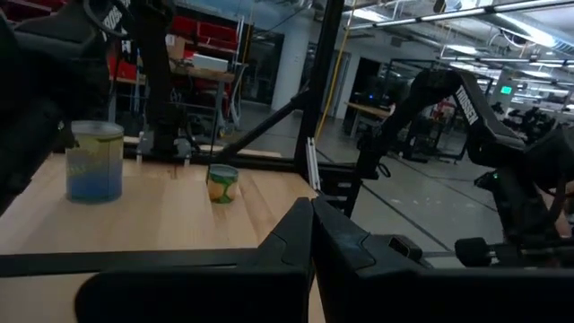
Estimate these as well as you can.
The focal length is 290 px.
In this picture, the can @ (94, 158) is left of the gripper or right? Answer: left
What is the forward (approach-axis) distance from the jaw tips to the can @ (94, 158)? Answer: 0.287m
